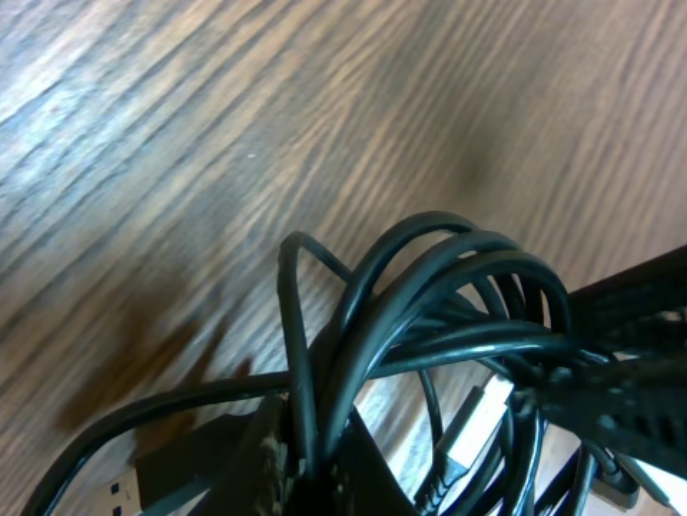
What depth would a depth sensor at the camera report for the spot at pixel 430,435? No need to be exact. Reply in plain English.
That's 0.18 m.
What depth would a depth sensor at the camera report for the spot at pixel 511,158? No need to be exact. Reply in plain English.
That's 0.19 m.
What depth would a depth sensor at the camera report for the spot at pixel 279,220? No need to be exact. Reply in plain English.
That's 0.15 m.
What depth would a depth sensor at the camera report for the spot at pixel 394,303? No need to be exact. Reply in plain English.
That's 0.09 m.
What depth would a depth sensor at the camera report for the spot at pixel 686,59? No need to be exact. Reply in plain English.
That's 0.25 m.
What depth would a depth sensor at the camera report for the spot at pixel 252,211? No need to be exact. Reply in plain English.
That's 0.14 m.
